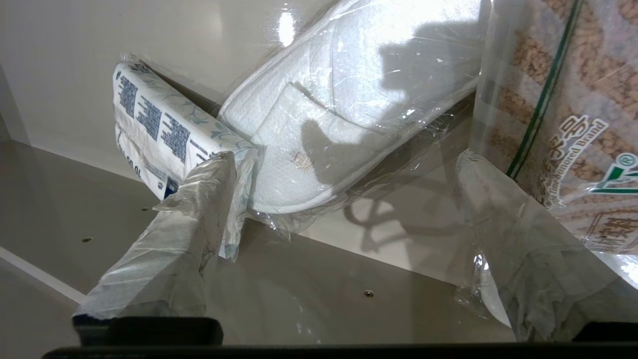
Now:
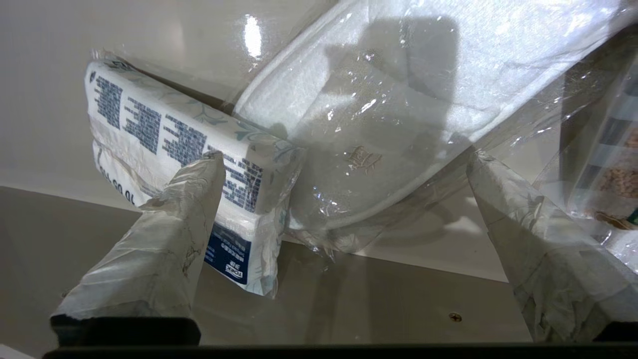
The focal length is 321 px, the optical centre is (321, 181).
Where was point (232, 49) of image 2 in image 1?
[222, 64]
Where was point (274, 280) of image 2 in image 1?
[236, 248]
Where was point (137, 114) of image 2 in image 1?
[146, 109]
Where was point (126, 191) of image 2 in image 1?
[135, 166]
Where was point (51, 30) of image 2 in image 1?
[93, 33]
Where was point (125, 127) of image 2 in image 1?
[137, 118]
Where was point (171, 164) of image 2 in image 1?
[166, 150]
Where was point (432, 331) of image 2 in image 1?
[347, 302]
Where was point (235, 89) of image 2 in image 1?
[222, 95]
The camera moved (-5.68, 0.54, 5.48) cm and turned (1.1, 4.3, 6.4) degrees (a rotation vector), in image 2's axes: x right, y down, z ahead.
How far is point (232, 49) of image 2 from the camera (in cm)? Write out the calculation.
Same point in image 1: (222, 64)
Lens distortion: small
Corrected for the turn = (222, 64) rotated by (-1.1, -4.3, -6.4) degrees = (183, 81)
Shift in x = 183 - 232 = -49 px
Pixels from centre = 183 - 321 = -138 px
Depth = (focal length × move right - pixels from centre × move ahead) / shift = (321 × (-5.68) - (-138) × 5.48) / (-49) = (-1823.28 - (-756.24)) / (-49) = -1067.04 / (-49) = 21.8 cm
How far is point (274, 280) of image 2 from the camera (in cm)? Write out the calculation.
Same point in image 1: (236, 248)
Lens distortion: small
Corrected for the turn = (236, 248) rotated by (-1.1, -4.3, -6.4) degrees = (218, 267)
Shift in x = 218 - 274 = -56 px
Pixels from centre = 218 - 321 = -103 px
Depth = (focal length × move right - pixels from centre × move ahead) / shift = (321 × (-5.68) - (-103) × 5.48) / (-56) = (-1823.28 - (-564.44)) / (-56) = -1258.84 / (-56) = 22.5 cm
